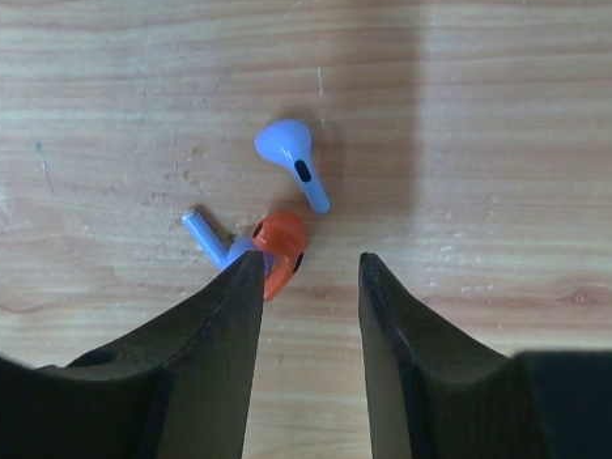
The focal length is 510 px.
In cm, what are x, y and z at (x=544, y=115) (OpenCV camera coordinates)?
(7.2, -3.4, 14.8)

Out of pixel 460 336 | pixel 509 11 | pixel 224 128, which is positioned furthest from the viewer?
pixel 224 128

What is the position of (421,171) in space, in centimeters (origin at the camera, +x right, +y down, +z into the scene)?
(3.7, -1.8, 15.9)

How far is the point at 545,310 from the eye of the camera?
0.180m

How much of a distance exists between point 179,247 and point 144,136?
4.0 centimetres

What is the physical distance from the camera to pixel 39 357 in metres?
0.204

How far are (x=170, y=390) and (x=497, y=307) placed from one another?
5.69 inches

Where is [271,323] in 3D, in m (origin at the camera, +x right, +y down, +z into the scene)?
(-0.012, 0.034, 0.190)

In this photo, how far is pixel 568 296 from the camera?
0.177 meters

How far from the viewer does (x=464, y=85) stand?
0.479 feet

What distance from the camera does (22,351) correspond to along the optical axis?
0.667 feet

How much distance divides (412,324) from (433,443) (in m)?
0.037

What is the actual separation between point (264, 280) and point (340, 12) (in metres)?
0.080

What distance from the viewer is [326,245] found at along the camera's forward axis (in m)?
0.174

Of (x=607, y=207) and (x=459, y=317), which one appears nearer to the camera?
(x=607, y=207)

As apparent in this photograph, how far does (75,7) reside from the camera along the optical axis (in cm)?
14.3

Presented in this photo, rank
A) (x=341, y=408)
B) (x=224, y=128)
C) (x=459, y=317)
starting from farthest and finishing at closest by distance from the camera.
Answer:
(x=341, y=408) → (x=459, y=317) → (x=224, y=128)

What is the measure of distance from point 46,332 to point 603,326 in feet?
0.681

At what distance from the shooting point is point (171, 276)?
18.3cm

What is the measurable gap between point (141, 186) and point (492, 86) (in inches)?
4.50

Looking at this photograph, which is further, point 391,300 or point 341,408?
point 341,408

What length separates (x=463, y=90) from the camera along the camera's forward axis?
147 mm

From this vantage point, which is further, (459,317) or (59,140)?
(459,317)
